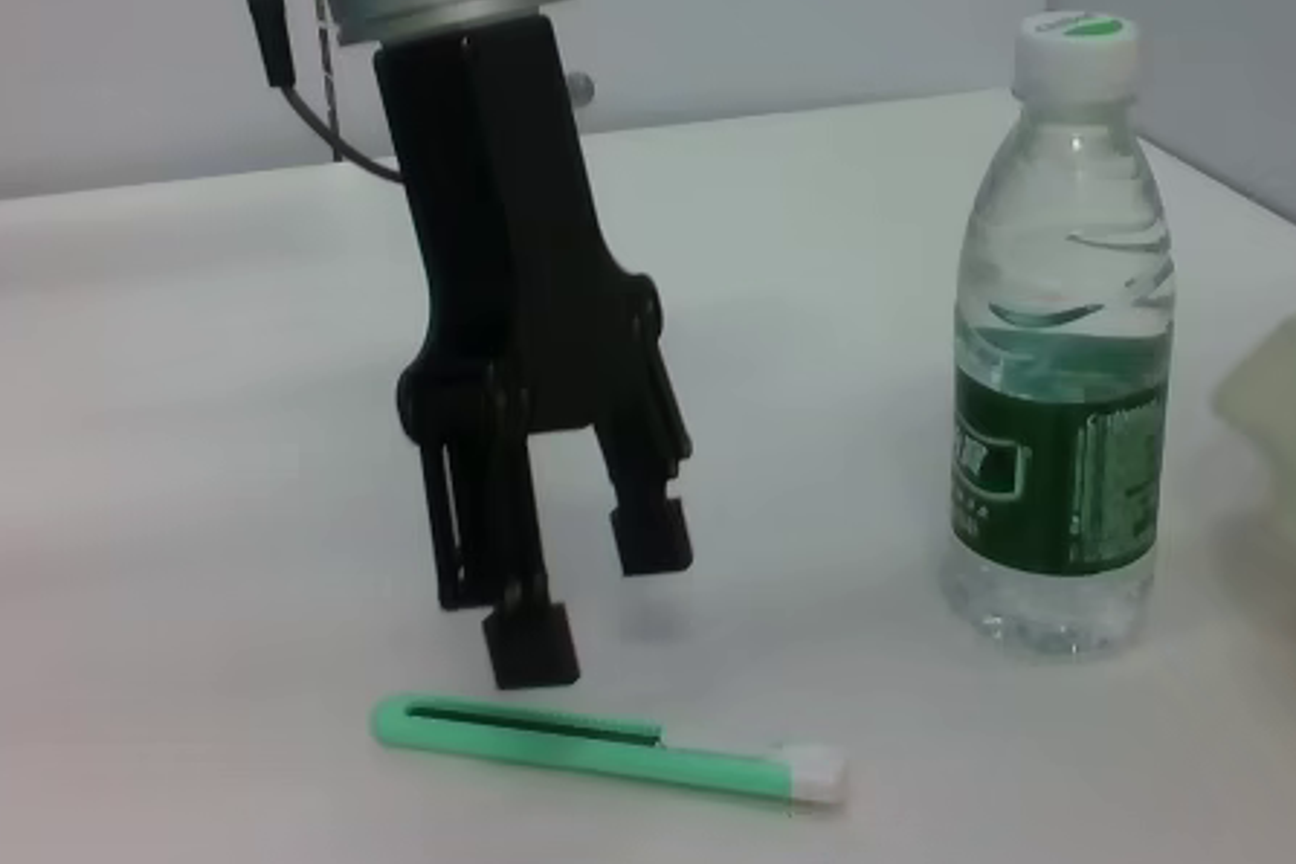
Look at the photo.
Q1. Find the true width of the bottle @ (1068, 349). In centimetres, please.
A1. Just about 5.9 centimeters.

Q2. What's your best estimate of how long the bottle @ (1068, 349) is in centimetres?
A2. Estimated 18.1 centimeters.

